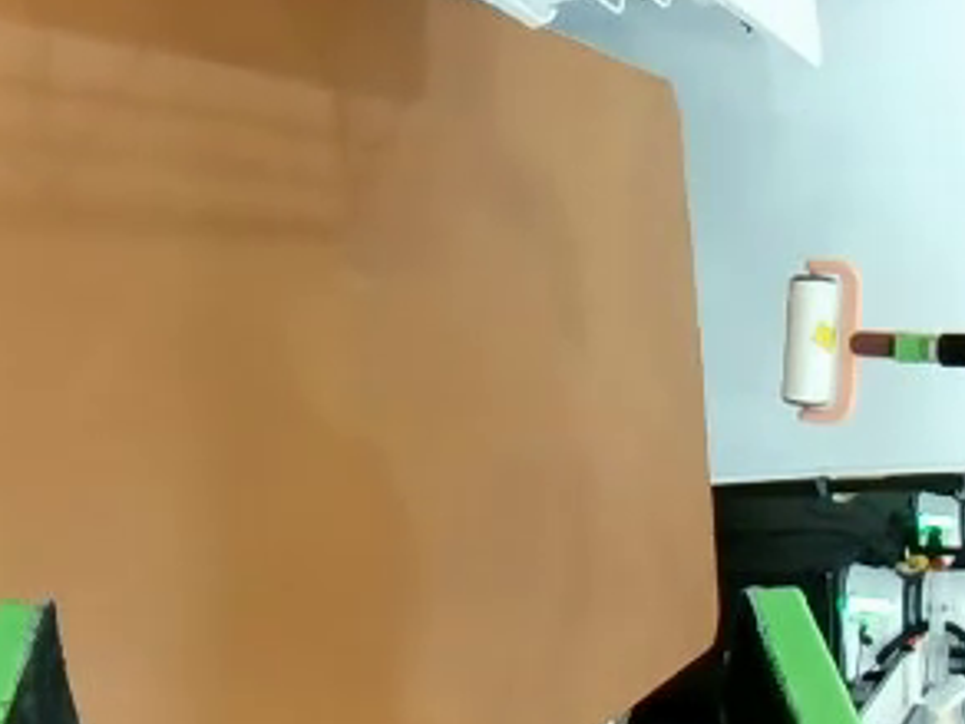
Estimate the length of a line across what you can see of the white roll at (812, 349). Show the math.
True size: about 10.8 cm
Opposite edges: (812, 276), (812, 404)
Apparent size = 404 - 276 = 128 px
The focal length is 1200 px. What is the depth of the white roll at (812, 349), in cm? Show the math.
Distance = focal length * true size / apparent size = 1200 * 10.8 / 128 = 101.2 cm
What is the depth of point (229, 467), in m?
0.617
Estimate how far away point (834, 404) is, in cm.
95.5
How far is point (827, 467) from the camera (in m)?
1.910
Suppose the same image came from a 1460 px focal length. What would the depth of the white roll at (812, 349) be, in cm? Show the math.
Distance = focal length * true size / apparent size = 1460 * 10.8 / 128 = 123.2 cm
